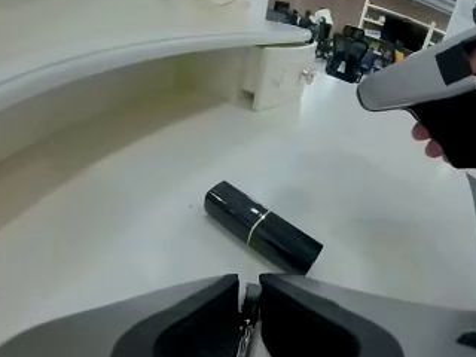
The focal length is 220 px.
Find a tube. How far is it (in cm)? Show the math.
Location: (264, 229)
Opposite edges: (206, 193), (312, 264)
Size in the image = √((312 - 206)² + (264 - 193)²) = 128 px
Actual size ≈ 7.3 cm
Depth = focal length × actual size / size in the image = 220 × 7.3 / 128 = 12.5 cm
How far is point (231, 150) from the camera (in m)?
0.204
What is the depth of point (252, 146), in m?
0.214
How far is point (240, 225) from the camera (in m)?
0.127
